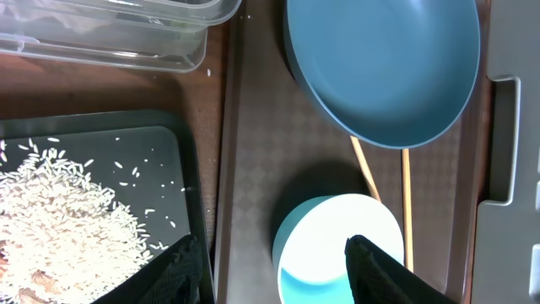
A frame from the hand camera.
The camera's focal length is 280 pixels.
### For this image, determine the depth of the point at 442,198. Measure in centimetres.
31.9 cm

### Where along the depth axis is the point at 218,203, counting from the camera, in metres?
0.230 m

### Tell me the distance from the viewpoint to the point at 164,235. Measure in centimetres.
21.6 cm

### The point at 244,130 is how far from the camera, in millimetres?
235 mm

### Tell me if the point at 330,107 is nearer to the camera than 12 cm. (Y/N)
N

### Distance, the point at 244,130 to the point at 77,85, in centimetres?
12.5 cm

